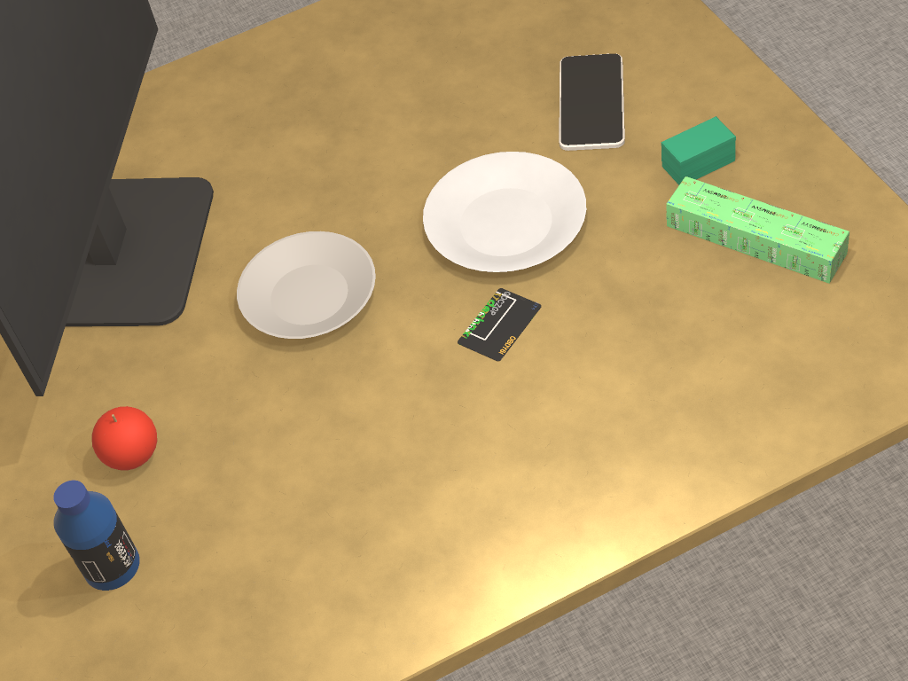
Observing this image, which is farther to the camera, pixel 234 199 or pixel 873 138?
pixel 873 138

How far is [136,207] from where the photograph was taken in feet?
5.863

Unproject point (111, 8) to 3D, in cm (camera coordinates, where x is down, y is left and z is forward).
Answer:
(-36.7, 37.9, 169.8)

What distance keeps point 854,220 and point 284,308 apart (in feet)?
2.042

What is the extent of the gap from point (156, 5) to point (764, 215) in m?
1.935

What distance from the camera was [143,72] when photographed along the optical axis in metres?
1.797

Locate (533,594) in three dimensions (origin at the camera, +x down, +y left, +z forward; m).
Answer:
(0.235, -0.073, 1.417)

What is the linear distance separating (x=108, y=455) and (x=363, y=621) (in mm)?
315

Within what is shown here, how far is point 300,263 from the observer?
5.592 feet

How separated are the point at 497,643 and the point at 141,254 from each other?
635 millimetres

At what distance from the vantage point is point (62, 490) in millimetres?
1400

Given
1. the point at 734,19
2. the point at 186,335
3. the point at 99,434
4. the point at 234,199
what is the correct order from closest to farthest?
the point at 99,434
the point at 186,335
the point at 234,199
the point at 734,19

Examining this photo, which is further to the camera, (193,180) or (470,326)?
(193,180)

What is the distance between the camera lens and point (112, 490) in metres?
1.551

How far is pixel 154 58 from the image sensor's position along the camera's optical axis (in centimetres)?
310.2

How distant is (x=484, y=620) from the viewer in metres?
1.407

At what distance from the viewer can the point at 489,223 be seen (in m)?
1.708
